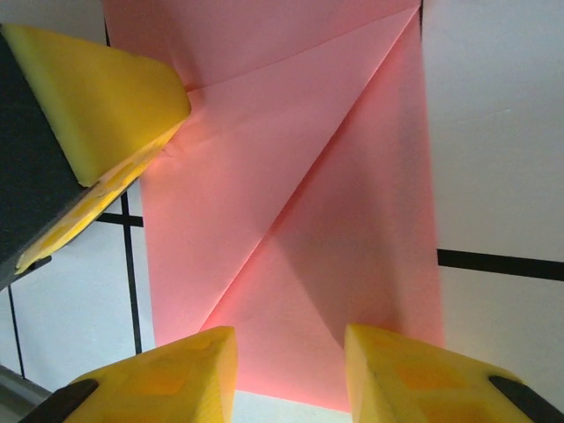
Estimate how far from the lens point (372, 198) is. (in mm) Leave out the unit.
86
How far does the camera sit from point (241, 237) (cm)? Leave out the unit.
10.7
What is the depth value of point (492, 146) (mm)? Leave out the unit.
73
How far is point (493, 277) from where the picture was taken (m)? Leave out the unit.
0.077
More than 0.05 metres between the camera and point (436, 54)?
yes
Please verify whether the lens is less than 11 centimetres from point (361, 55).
yes
